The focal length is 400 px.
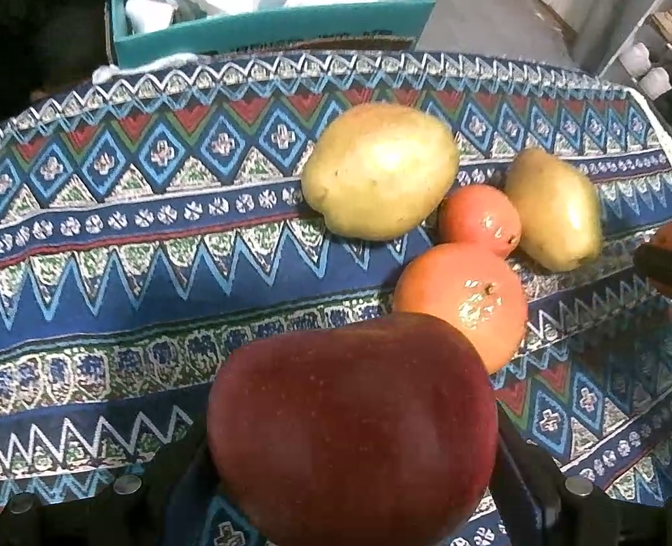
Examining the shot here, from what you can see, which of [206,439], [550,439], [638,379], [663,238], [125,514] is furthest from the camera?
[638,379]

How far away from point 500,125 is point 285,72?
16.5 centimetres

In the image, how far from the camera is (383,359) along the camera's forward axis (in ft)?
0.255

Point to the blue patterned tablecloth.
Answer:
(93, 275)

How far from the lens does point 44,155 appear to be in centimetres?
18.6

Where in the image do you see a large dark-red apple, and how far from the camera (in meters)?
(354, 439), 0.069 meters

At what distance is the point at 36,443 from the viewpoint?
0.129 meters

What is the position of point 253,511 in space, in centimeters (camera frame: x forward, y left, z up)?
(7.3, 1.8, -5.0)

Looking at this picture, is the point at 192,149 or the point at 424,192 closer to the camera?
the point at 424,192

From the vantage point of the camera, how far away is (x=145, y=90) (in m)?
0.215

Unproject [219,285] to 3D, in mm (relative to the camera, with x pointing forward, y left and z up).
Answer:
(195, 58, -6)

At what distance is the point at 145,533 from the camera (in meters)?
0.060

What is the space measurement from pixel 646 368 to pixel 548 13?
1645 millimetres

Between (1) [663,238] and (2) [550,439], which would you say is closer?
(1) [663,238]

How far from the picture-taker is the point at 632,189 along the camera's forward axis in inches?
11.29

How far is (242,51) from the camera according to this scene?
0.347 meters

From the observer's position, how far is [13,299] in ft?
0.507

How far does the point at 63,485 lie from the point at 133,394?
0.056m

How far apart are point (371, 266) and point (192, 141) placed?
0.129 metres

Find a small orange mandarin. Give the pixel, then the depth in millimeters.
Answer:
(479, 220), 200 millimeters

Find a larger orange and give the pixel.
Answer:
(462, 302)
